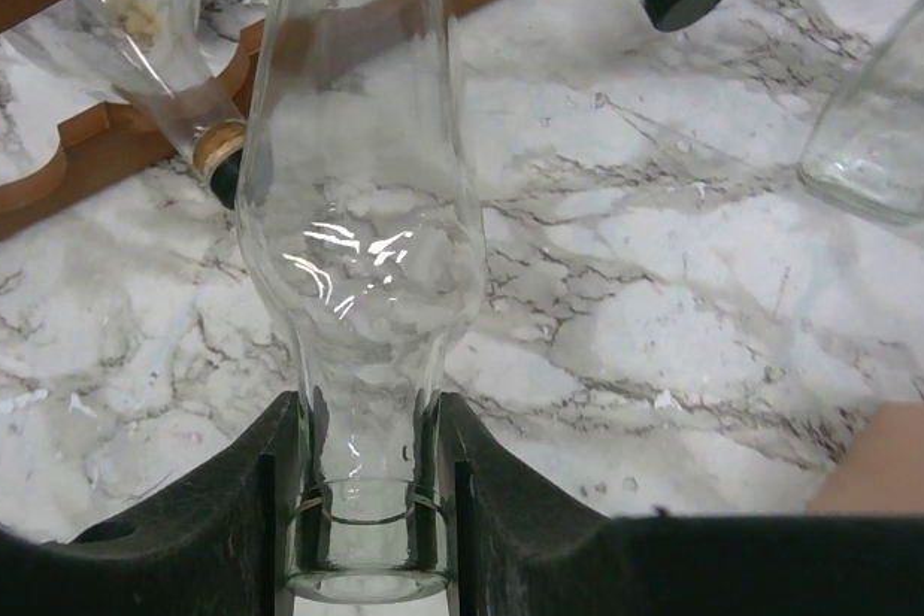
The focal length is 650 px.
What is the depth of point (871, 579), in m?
0.032
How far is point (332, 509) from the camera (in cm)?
11.8
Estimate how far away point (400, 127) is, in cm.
14.7
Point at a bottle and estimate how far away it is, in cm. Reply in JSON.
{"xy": [357, 200], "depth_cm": 13.8}
